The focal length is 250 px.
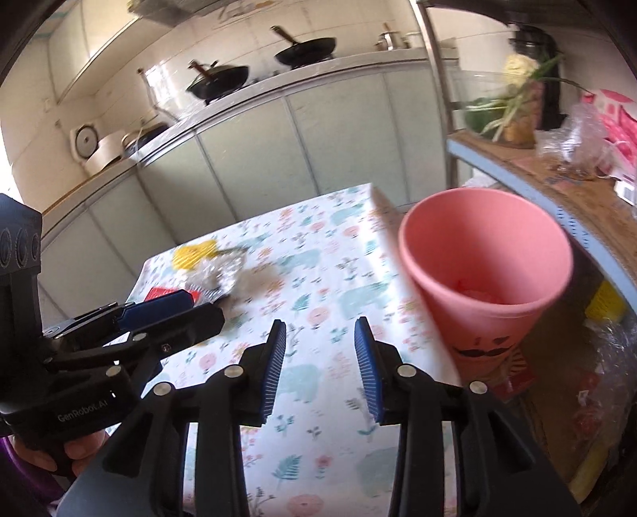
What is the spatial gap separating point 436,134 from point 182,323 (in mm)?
1134

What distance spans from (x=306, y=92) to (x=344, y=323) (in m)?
0.89

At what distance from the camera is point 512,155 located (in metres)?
0.30

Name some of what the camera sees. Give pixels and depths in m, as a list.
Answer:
- tall pink plastic bin (485, 254): 0.341 m

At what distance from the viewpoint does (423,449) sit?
0.142ft

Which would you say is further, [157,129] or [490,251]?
[157,129]

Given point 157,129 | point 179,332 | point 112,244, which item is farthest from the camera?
point 157,129

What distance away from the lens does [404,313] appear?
19.9 centimetres

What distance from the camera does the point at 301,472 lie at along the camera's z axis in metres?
0.12

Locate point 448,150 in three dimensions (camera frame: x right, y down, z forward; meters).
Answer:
(0.314, -0.272, 0.490)

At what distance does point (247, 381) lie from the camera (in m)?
0.07

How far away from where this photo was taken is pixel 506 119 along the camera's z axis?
0.29 metres

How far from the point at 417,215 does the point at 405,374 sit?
0.27 m

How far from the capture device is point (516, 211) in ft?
0.87

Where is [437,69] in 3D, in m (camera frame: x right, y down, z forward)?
(0.264, -0.432, 0.371)

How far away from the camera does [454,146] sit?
461 millimetres

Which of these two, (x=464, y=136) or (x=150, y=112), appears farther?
(x=150, y=112)

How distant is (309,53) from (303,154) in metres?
0.52
